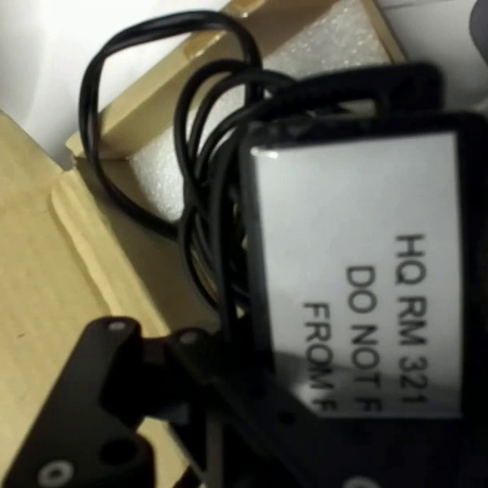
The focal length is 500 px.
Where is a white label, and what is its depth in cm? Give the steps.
Location: (358, 204)
Endpoints: (266, 289), (462, 274)
Span in the image = sqrt((462 - 266)^2 + (289 - 274)^2) = 197 px
True span: about 3.8 cm
Distance from the camera = focal length * true span / span in the image = 500 * 3.8 / 197 = 9.6 cm
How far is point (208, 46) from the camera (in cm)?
18.2
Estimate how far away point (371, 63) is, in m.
0.183
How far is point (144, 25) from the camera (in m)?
0.189
